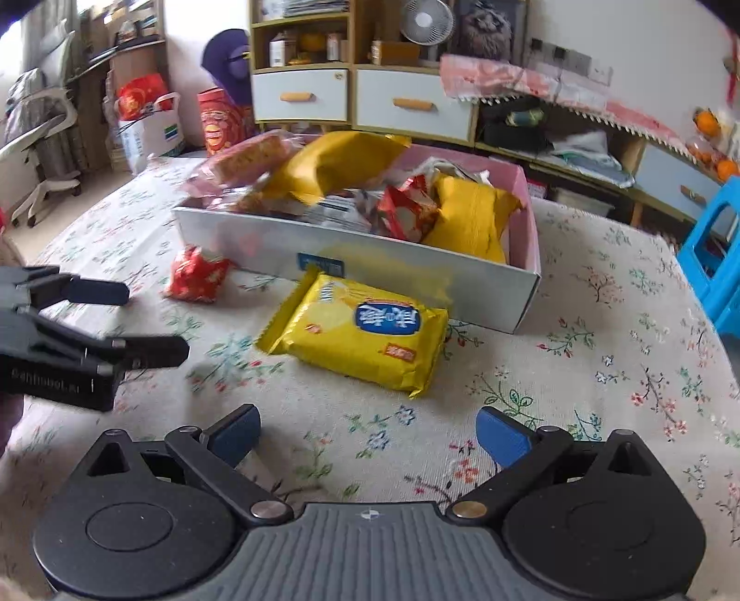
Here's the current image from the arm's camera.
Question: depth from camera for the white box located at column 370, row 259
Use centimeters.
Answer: about 19.1 cm

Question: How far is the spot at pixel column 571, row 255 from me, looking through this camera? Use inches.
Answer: about 10.6 in

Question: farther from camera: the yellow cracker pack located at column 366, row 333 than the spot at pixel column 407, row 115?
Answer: no

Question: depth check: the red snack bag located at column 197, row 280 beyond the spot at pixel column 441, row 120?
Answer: no

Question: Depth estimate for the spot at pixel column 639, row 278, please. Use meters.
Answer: about 0.255 m

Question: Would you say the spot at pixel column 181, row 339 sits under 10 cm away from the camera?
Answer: no

